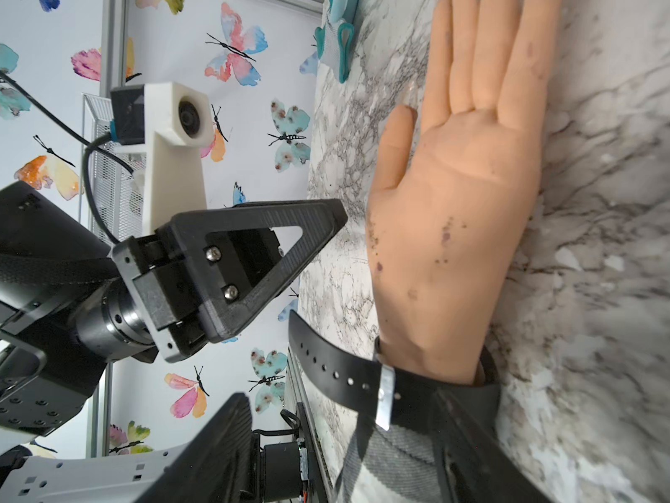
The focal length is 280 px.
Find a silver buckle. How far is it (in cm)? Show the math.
Pixel: (384, 393)
Endpoints: (382, 428), (389, 366)
Size in pixels = sqrt((389 - 382)^2 + (428 - 366)^2) = 62 px
Real size ≈ 2.3 cm
Distance = focal length * real size / size in pixels = 280 * 2.3 / 62 = 10.4 cm
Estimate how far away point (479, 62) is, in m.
0.105
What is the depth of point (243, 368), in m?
0.697
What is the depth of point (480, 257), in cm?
10.3
